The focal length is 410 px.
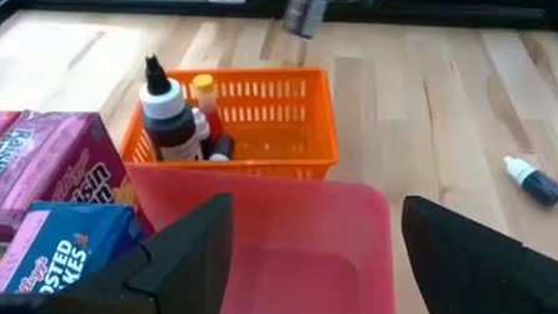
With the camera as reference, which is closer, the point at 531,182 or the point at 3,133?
the point at 3,133

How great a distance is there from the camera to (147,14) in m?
0.540

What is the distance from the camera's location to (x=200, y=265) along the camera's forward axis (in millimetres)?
78

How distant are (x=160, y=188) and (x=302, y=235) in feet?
0.327

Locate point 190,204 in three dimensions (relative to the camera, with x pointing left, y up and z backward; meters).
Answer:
(0.059, -0.032, -0.274)

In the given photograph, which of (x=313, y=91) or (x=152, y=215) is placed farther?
(x=313, y=91)

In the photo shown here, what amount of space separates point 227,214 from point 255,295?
0.189 meters

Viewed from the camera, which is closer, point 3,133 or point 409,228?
point 409,228

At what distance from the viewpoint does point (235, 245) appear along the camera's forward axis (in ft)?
0.957

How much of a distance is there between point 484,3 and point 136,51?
448 mm

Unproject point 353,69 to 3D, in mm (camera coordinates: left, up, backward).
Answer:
(-82, 97, -443)

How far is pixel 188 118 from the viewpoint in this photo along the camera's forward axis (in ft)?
0.904

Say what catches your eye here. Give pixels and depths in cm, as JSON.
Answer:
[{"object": "orange basket", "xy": [254, 125], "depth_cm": 37.4}, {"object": "pink tray", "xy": [304, 275], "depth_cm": 27.6}]

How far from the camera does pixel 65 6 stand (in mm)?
551

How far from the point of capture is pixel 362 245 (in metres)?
0.267

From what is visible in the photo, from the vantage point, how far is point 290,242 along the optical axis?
285 millimetres

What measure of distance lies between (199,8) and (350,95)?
0.829ft

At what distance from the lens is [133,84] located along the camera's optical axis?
43.3 cm
